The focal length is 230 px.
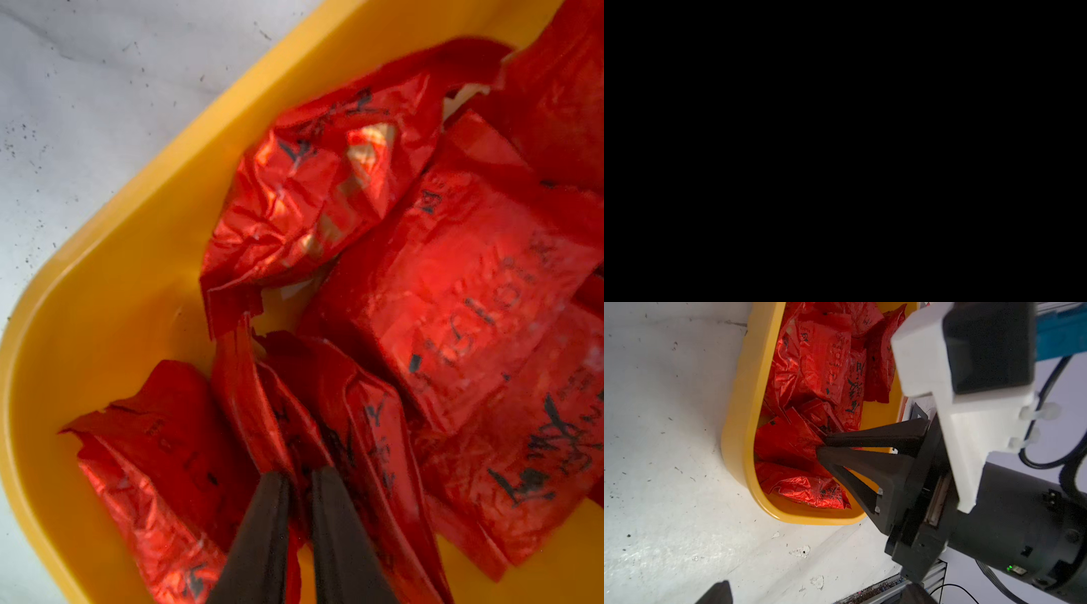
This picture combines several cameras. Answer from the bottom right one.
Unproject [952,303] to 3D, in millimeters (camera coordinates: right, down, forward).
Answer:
(36, -48, 88)

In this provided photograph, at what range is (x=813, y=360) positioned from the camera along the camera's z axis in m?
0.188

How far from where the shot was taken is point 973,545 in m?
0.143

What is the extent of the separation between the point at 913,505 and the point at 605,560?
0.631 ft

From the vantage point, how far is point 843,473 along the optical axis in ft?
0.598

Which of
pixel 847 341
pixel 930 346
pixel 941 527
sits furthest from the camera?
pixel 847 341

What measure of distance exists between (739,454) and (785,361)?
7.1 centimetres

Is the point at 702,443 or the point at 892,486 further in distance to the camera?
the point at 702,443

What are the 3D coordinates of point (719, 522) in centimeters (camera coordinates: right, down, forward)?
(-10.4, 5.4, 18.1)

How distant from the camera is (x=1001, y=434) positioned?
10.5 cm

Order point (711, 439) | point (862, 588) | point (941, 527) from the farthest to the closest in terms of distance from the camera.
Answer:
point (862, 588) > point (711, 439) > point (941, 527)

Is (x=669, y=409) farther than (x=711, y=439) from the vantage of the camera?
No

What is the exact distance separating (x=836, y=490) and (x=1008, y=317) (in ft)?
0.490

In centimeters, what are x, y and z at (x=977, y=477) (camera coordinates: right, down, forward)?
(6.3, 1.1, 12.0)

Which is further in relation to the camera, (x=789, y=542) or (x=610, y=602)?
(x=789, y=542)

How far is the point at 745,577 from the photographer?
20.4 centimetres

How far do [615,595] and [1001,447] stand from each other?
23.3cm

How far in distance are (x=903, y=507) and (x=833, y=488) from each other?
0.224ft

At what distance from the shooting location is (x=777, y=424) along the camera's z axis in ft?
0.589

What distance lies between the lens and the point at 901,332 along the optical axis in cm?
9.5

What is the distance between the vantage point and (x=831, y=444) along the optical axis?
0.197 meters

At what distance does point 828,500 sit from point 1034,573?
130 millimetres

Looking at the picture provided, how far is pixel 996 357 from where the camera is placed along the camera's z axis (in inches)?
3.32
